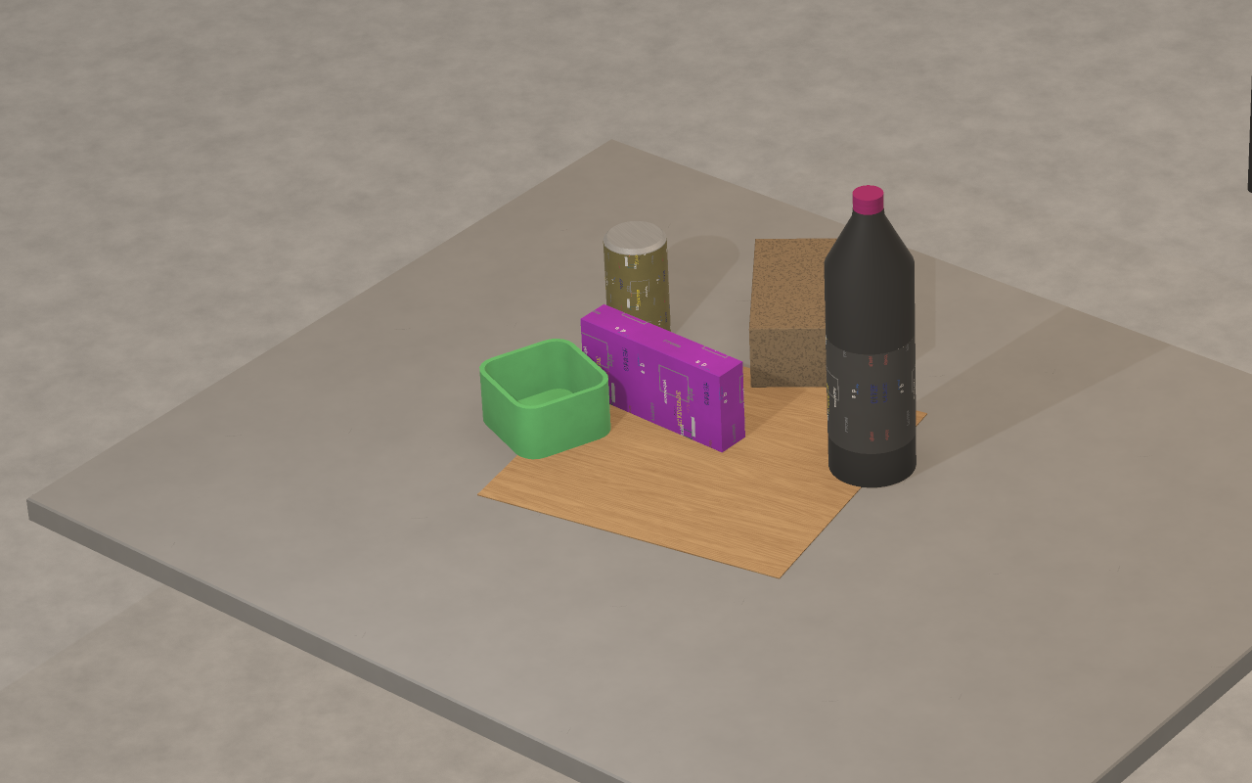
Prompt: the camera and the bottle at (871,348) less than 7 metres apart?
(1) No
(2) Yes
Response: (2)

Prompt: Give me the range from the camera to the box at (667,378).
(1) 4.43 metres
(2) 33.02 metres
(3) 16.90 metres
(4) 8.66 metres
Response: (1)

Prompt: Give me the range from the camera to the bin at (545,398).
(1) 2.13 metres
(2) 6.58 metres
(3) 3.11 metres
(4) 4.52 metres
Response: (4)

Prompt: So how far away from us is the point at (608,263) in this picture?
(1) 4.56 metres
(2) 2.81 metres
Response: (1)

Prompt: Range to the can at (638,271)?
(1) 4.55 metres
(2) 2.71 metres
Response: (1)

Prompt: i need the depth for the point at (710,83)
(1) 2.47 metres
(2) 6.61 metres
(3) 4.04 metres
Response: (2)

Prompt: Depth comparison between the point at (347,232) and the point at (623,305): which is farther?
(1) the point at (347,232)
(2) the point at (623,305)
Response: (1)

Prompt: What's the depth to the point at (661,253)?
(1) 4.55 metres
(2) 2.53 metres
Response: (1)

